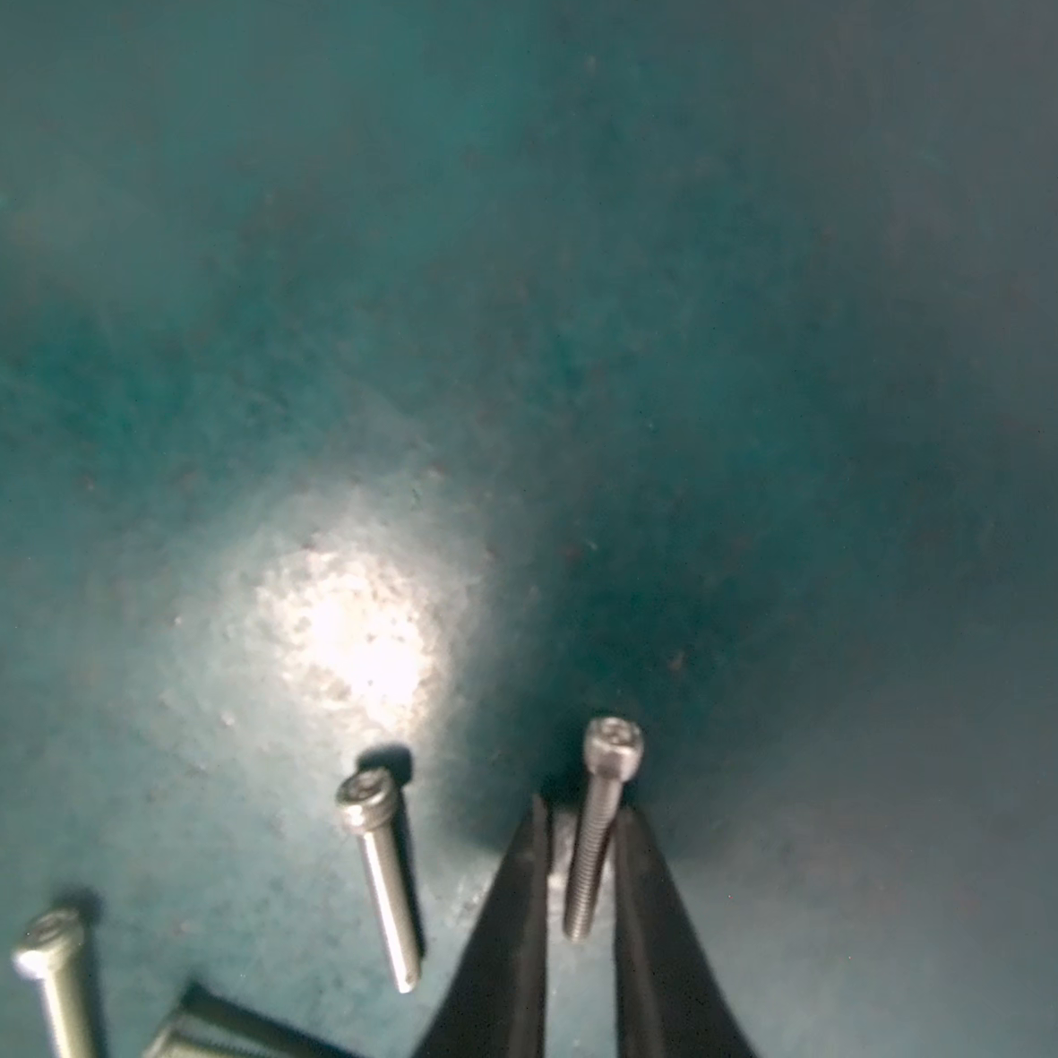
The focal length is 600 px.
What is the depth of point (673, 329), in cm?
8.4
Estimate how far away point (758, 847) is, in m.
0.098
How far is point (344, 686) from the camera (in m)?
0.094
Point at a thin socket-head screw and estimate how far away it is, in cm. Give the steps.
Location: (615, 735)
Endpoints: (590, 928), (617, 718)
Span in pixels = sqrt((617 - 590)^2 + (928 - 718)^2) = 212 px
Physical span ≈ 3.4 cm
Distance = focal length * physical span / span in pixels = 600 * 3.4 / 212 = 9.6 cm
